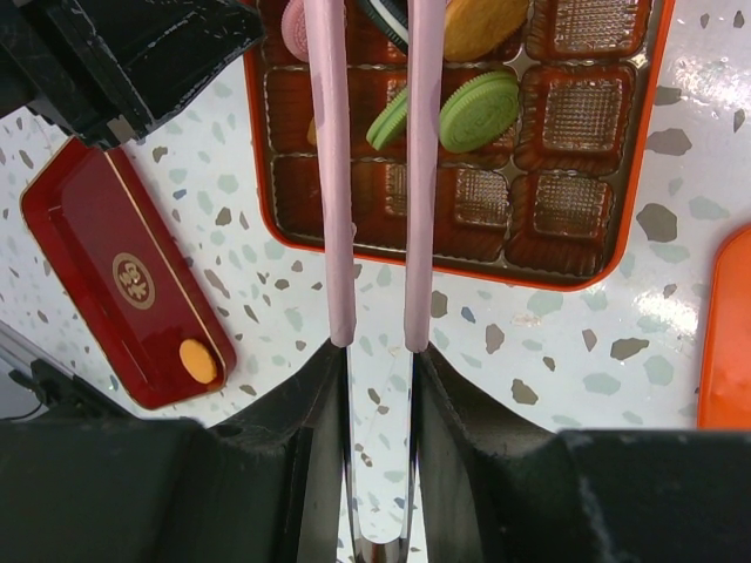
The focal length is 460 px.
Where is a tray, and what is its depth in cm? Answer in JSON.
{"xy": [97, 228], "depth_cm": 42.4}
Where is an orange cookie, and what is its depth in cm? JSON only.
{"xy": [478, 24], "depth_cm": 18.9}
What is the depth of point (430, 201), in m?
0.095
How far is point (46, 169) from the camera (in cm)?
39.9
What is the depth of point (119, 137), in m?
0.167
